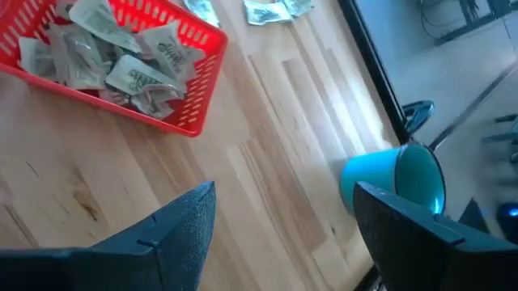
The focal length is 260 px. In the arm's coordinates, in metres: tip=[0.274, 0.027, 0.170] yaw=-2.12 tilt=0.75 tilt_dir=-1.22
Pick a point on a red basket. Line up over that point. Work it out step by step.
Red basket: pixel (27, 14)
Where the gripper would land: (182, 196)
Offset right in the image ~ -0.133 m
Offset up in the image ~ 0.132 m
Image right, in the arm's axes = (cos(yaw), sin(yaw)) = (cos(-2.12), sin(-2.12)) = (-0.522, -0.853)
Image up, in the arm's axes = (-sin(yaw), cos(yaw)) = (0.853, -0.522)
Move = offset right * image right + offset up * image up = -0.133 * (-0.522, -0.853) + 0.132 * (0.853, -0.522) = (0.182, 0.045) m
Target = tip + move = (0.274, 0.027) + (0.182, 0.045) = (0.456, 0.072) m
Length of the move = sqrt(0.182**2 + 0.045**2) = 0.187 m
Lined up before moving (within 0.02 m)? 0.187 >= 0.02, so no
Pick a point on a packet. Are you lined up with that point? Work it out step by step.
Packet: pixel (36, 61)
Where the gripper would land: (182, 196)
Offset right in the image ~ -0.127 m
Offset up in the image ~ 0.103 m
Image right, in the arm's axes = (cos(yaw), sin(yaw)) = (cos(-2.12), sin(-2.12)) = (-0.522, -0.853)
Image up, in the arm's axes = (-sin(yaw), cos(yaw)) = (0.853, -0.522)
Move = offset right * image right + offset up * image up = -0.127 * (-0.522, -0.853) + 0.103 * (0.853, -0.522) = (0.154, 0.055) m
Target = tip + move = (0.274, 0.027) + (0.154, 0.055) = (0.428, 0.082) m
Length of the move = sqrt(0.154**2 + 0.055**2) = 0.164 m
Lined up (within 0.02 m)? 0.164 >= 0.02, so no
